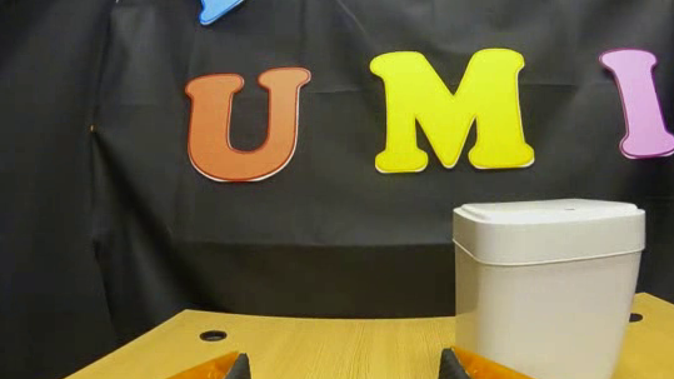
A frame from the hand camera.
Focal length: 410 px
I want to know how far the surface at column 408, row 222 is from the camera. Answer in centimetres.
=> roughly 83.9 centimetres
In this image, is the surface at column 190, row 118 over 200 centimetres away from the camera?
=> no
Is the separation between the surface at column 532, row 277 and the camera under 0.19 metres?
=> no
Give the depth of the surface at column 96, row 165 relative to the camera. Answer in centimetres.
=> roughly 86.9 centimetres
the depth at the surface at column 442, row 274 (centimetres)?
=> roughly 81.4 centimetres
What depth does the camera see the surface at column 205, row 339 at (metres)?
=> roughly 0.656 metres
